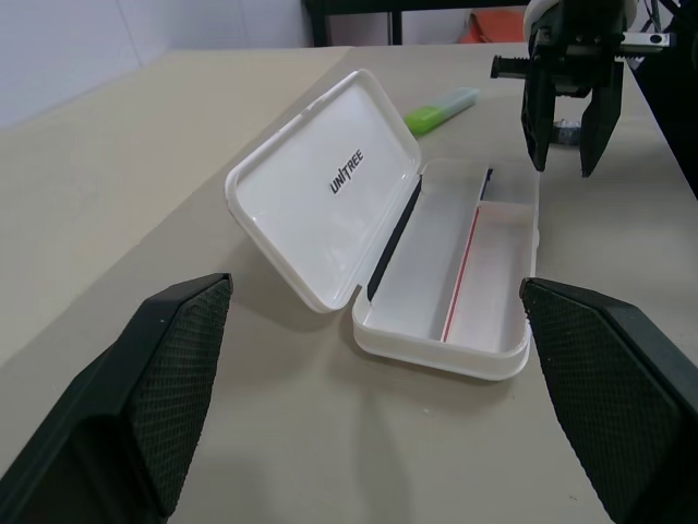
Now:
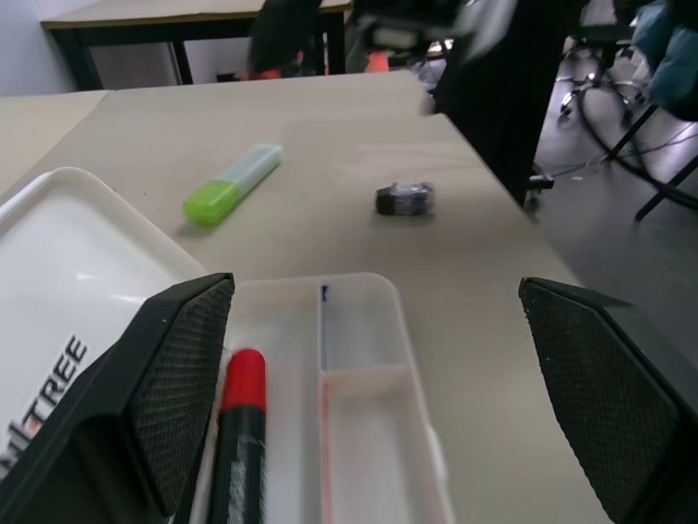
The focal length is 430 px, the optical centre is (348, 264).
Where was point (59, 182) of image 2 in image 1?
[359, 77]
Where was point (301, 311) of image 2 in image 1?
[472, 181]
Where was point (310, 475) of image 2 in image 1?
[461, 249]
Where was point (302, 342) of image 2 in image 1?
[470, 195]
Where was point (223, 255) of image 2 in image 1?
[425, 151]
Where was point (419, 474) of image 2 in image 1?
[526, 260]
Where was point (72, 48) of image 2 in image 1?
[317, 16]
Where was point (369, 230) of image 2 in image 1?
hidden
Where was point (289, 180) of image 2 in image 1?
[479, 114]
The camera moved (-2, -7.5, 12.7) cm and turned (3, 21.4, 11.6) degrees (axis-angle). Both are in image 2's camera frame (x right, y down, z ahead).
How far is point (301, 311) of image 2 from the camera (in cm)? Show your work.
In image 1: (472, 181)
Lens distortion: small
With the camera's turn undone = (472, 181) rotated by (-3, -21.4, -11.6) degrees = (293, 200)
Disparity in y = 200 - 311 = -111 px
Pixels from centre = 200 - 264 = -64 px
Depth = (focal length × move down - pixels from centre × move ahead) / disparity = (430 × (-7.5) - (-64) × 12.7) / (-111) = (-3225 - (-812.8)) / (-111) = -2412.2 / (-111) = 21.7 cm
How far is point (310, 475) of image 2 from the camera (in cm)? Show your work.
In image 1: (461, 249)
Lens distortion: small
With the camera's turn undone = (461, 249) rotated by (-3, -21.4, -11.6) degrees = (296, 266)
Disparity in y = 266 - 475 = -209 px
Pixels from centre = 266 - 264 = 2 px
Depth = (focal length × move down - pixels from centre × move ahead) / disparity = (430 × (-7.5) - 2 × 12.7) / (-209) = (-3225 - 25.4) / (-209) = -3250.4 / (-209) = 15.6 cm
